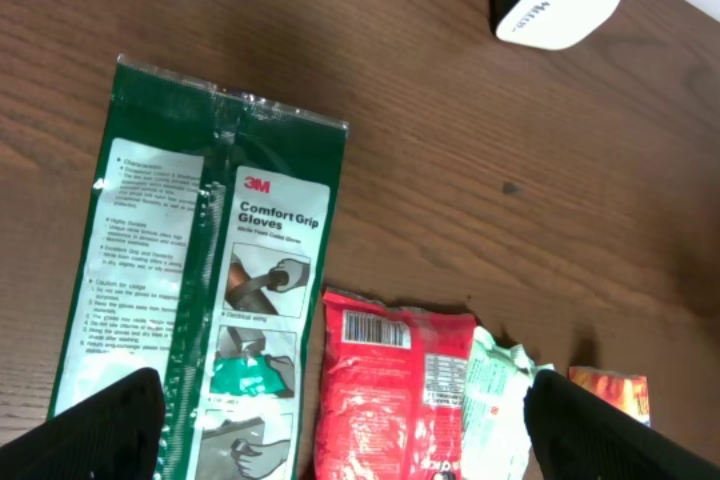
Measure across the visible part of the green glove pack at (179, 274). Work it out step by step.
Actual span: about 13.5 cm
Opposite edges: (81, 256), (317, 301)
Span in pixels = sqrt((317 - 81)^2 + (301 - 256)^2) = 240 px
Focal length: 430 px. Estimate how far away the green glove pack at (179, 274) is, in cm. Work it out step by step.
Distance = focal length * actual span / span in pixels = 430 * 13.5 / 240 = 24.2 cm
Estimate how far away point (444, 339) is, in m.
0.283
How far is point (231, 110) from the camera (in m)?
0.260
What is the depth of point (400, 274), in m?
0.309
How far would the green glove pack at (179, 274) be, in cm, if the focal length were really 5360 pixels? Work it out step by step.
Distance = focal length * actual span / span in pixels = 5360 * 13.5 / 240 = 301.5 cm
